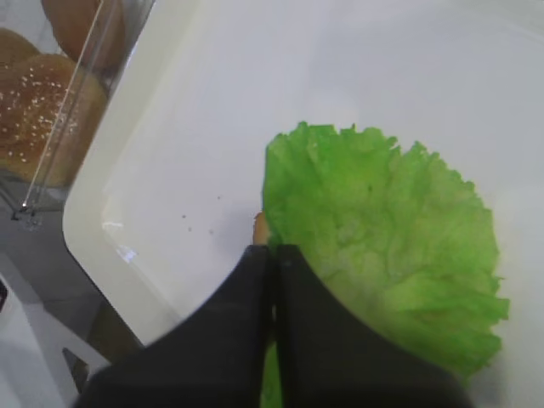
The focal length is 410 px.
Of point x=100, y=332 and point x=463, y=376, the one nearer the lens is point x=463, y=376.
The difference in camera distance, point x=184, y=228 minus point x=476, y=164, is 84 millimetres.
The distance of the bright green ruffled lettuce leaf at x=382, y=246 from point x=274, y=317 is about 63 millimetres.
